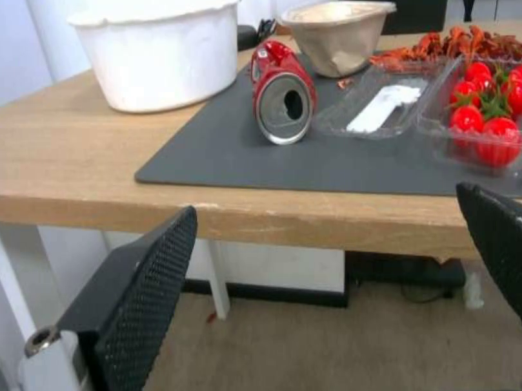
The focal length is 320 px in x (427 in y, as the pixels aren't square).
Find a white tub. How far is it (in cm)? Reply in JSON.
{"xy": [166, 57], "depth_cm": 38.0}
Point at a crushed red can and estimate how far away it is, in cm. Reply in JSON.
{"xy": [284, 91], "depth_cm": 29.1}
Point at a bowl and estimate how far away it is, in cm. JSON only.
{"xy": [336, 33], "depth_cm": 41.0}
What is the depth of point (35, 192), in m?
0.28
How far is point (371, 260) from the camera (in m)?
1.24
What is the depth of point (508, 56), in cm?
42.0
